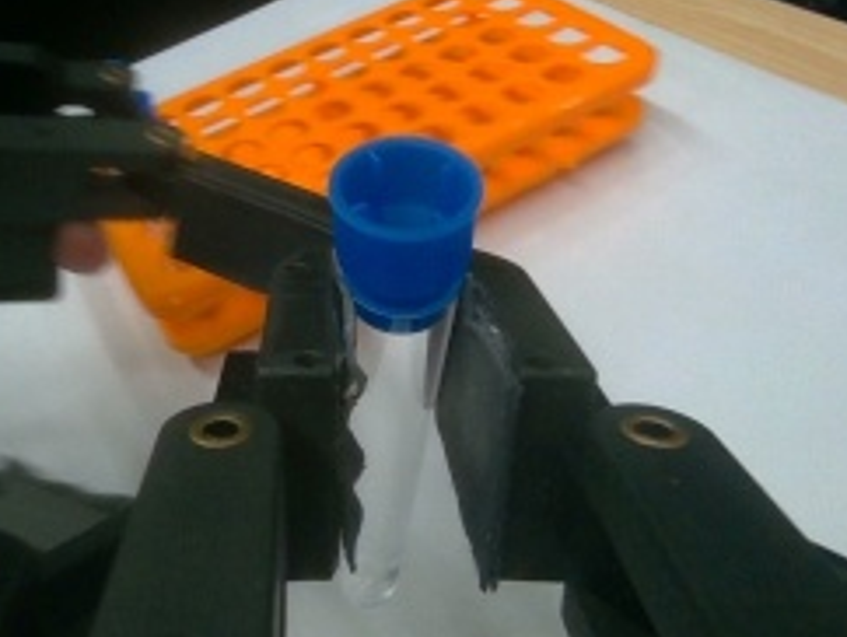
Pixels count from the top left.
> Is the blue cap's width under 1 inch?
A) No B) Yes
B
